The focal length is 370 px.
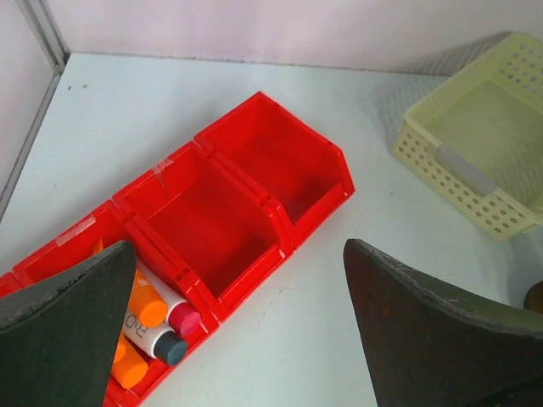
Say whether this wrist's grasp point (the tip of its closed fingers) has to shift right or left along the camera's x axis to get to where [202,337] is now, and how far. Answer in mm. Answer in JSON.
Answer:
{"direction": "left", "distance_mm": 59}

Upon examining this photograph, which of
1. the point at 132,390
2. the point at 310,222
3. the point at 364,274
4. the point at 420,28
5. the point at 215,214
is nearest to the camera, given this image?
the point at 364,274

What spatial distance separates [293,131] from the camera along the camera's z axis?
48.3cm

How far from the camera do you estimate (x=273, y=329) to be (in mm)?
422

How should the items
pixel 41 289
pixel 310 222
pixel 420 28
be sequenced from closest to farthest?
pixel 41 289 → pixel 310 222 → pixel 420 28

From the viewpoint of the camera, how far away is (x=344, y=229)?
0.495 m

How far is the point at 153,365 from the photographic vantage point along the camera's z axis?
347 mm

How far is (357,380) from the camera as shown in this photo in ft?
1.328

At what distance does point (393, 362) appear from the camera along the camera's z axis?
0.343 feet

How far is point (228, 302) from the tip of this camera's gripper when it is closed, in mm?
260

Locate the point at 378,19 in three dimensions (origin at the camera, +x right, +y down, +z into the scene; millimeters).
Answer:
(167, -289, 584)

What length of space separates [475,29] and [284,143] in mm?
374

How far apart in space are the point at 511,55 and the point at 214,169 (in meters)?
0.530

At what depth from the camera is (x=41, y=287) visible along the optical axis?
9.1 cm

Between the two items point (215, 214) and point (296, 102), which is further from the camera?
point (296, 102)

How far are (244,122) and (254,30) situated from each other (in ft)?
0.646

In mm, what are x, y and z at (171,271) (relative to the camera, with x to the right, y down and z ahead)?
(-101, 69, 361)

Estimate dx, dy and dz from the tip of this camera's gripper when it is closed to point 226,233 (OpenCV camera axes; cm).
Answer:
(-4.4, 2.0, 32.0)

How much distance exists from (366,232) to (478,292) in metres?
0.152

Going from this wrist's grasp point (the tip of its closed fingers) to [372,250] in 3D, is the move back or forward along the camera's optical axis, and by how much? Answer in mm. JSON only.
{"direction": "back", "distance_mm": 22}

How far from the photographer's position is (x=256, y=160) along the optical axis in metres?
0.531

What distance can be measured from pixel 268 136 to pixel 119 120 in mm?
235

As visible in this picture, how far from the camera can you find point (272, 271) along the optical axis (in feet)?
1.388

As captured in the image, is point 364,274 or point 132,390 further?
point 132,390

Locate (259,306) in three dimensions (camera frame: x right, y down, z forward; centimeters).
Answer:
(-1.5, 12.2, 43.3)

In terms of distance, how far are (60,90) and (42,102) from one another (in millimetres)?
64

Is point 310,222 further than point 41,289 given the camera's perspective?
Yes
